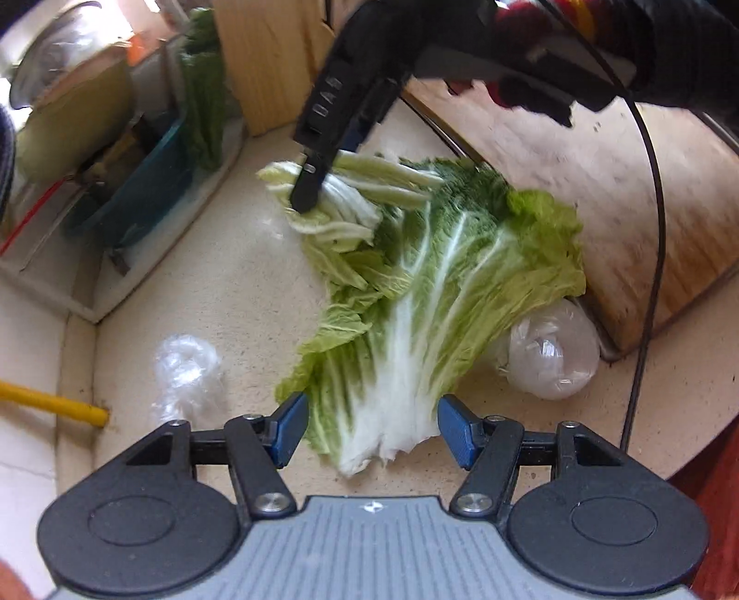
- Is the spot at pixel (380, 193) in excess of 10 inches from the lens?
[A] No
[B] Yes
- A
- More than 20 inches between the camera and the spot at pixel (275, 211)?
[A] Yes
[B] No
- B
- Under 3 inches from the camera, the spot at pixel (608, 219)?
[A] No
[B] Yes
- A
- Distance from the spot at pixel (380, 193) to the spot at pixel (594, 454)?
[A] 20 inches
[B] 12 inches
[C] 5 inches
[D] 7 inches
- D
- The spot at pixel (118, 95) vs the spot at pixel (548, 324), which is nearer the lens?
[A] the spot at pixel (548, 324)
[B] the spot at pixel (118, 95)
- A
- What's the depth to the spot at pixel (594, 454)?
[A] 1 inch
[B] 4 inches
[C] 2 inches
[D] 3 inches
- D
- Using depth, how far is the spot at pixel (118, 95) from the spot at pixel (548, 324)?
[A] 71 inches
[B] 17 inches
[C] 34 inches
- B
